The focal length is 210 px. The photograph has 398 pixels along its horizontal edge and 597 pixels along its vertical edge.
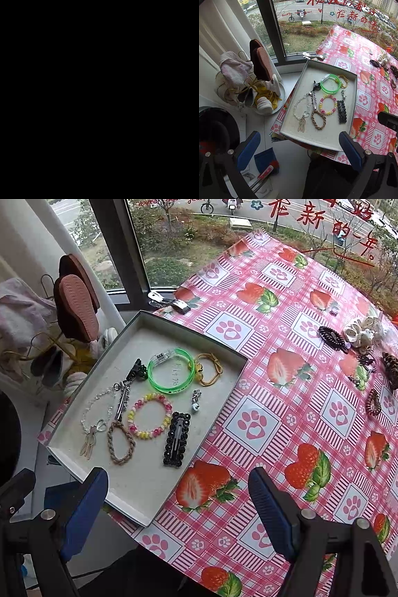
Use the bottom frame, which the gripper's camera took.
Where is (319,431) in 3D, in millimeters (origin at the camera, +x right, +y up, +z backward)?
(210, -52, -324)

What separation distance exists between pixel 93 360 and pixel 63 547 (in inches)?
36.34

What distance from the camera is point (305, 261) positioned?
1.549 ft

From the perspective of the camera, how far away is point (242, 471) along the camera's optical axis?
0.995 feet

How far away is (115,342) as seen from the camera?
0.339 meters

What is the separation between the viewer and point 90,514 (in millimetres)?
82

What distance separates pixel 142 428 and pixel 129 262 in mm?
661

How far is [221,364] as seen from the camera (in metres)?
0.353

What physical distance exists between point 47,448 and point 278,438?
37.1 cm

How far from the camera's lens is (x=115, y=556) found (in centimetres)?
68.6

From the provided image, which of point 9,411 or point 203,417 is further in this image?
point 9,411

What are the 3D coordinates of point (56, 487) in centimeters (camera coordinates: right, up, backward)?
(-65.6, -40.8, -76.8)

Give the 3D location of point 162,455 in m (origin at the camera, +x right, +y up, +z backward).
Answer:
(-0.053, -0.085, -0.306)

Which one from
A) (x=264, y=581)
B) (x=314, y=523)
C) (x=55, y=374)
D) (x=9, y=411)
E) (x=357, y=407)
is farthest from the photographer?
(x=55, y=374)

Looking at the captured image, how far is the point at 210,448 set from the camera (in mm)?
315

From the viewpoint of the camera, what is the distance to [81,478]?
26.8cm

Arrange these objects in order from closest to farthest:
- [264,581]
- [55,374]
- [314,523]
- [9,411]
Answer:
[314,523] → [264,581] → [9,411] → [55,374]

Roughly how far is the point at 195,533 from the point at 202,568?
0.063m

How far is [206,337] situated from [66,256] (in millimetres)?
521

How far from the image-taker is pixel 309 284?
44.0cm

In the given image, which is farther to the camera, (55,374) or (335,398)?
(55,374)

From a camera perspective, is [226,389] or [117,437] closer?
[117,437]
